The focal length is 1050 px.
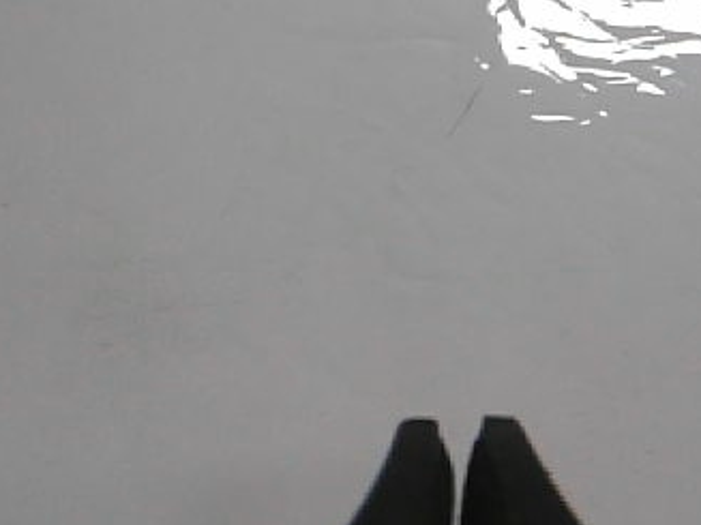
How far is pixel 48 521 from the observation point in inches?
10.13

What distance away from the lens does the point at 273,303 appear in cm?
26.6

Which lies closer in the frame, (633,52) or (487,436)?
(487,436)

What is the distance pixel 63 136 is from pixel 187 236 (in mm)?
44

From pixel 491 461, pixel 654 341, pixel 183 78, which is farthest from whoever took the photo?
pixel 183 78

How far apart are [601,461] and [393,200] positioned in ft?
0.269

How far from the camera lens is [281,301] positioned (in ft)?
0.872

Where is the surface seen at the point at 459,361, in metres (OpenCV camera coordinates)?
(0.027, 0.024, 0.257)

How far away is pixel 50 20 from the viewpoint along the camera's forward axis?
0.963 feet

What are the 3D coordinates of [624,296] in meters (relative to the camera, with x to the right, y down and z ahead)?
(0.068, 0.009, 0.256)

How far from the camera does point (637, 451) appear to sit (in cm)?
24.6

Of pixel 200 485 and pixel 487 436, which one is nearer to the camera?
pixel 487 436

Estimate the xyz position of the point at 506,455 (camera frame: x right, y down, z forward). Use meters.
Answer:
(0.015, 0.019, 0.103)

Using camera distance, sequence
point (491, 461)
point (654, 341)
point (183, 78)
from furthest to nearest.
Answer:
point (183, 78), point (654, 341), point (491, 461)

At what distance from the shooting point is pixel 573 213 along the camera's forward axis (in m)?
0.263

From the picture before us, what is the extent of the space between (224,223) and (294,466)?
0.063m

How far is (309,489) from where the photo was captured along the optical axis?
0.253m

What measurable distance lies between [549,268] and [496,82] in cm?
5.3

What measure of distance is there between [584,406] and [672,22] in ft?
0.351

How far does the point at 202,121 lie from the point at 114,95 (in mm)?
25

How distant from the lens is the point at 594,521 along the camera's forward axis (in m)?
0.243

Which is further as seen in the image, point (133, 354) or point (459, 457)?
point (133, 354)

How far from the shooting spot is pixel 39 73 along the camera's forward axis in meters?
0.289
